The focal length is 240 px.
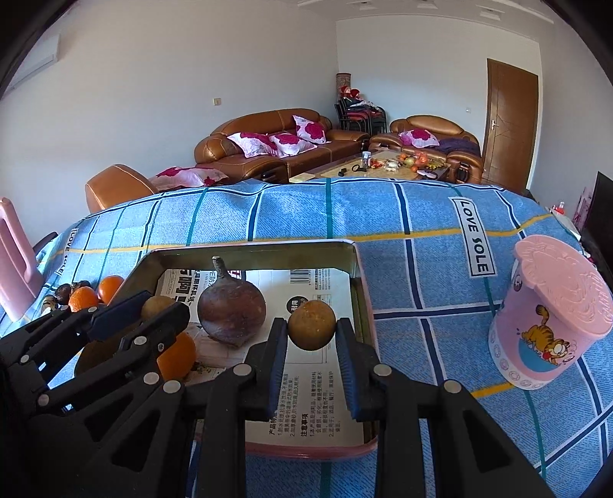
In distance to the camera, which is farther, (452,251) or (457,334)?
(452,251)

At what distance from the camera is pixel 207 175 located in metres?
1.32

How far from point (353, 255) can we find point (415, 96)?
4083 mm

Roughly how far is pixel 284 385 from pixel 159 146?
249.2 centimetres

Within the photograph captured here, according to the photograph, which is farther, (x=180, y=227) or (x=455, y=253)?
(x=180, y=227)

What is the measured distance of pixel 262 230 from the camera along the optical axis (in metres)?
0.23

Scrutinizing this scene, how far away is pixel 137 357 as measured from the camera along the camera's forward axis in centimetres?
7.6

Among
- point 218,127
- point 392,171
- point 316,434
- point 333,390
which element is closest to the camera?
point 316,434

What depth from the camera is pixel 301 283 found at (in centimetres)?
20.9

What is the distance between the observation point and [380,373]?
0.07 metres

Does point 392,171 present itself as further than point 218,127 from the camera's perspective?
No

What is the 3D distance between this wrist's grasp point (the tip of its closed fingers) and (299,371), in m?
0.04

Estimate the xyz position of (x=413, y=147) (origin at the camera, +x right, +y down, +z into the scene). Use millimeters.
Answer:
(1320, -1466, 2498)

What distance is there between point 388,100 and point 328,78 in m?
1.09

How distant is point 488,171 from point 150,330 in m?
4.28

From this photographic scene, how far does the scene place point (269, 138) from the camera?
2.15 meters

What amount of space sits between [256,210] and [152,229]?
14.7cm

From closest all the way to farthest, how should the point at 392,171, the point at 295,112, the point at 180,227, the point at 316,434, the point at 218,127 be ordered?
the point at 316,434 < the point at 180,227 < the point at 392,171 < the point at 218,127 < the point at 295,112

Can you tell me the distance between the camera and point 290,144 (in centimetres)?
217.1

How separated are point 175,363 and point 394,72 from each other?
14.348 feet

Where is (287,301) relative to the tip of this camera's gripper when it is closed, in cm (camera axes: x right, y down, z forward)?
(-2.0, -0.4, 6.8)

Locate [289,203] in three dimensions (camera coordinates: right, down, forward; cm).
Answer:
(-2.1, -6.4, 24.5)

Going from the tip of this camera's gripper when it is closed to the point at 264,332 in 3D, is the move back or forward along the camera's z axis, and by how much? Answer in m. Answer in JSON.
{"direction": "forward", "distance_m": 0.045}

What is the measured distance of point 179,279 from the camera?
215 millimetres

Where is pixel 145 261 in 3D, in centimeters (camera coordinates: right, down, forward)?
(-16.0, -0.2, 18.9)

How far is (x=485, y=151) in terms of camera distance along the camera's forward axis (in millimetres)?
2621

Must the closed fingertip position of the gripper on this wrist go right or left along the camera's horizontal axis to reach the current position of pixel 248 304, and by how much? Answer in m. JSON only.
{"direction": "left", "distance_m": 0.041}
